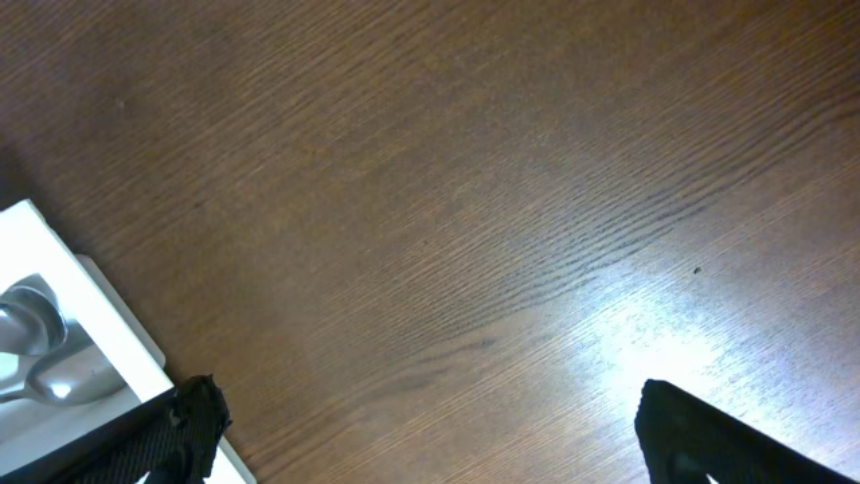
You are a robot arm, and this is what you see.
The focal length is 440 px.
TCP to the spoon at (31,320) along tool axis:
12.5 cm
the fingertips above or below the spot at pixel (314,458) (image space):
above
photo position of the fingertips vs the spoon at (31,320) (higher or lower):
lower
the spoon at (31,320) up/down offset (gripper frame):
down 6.8 cm
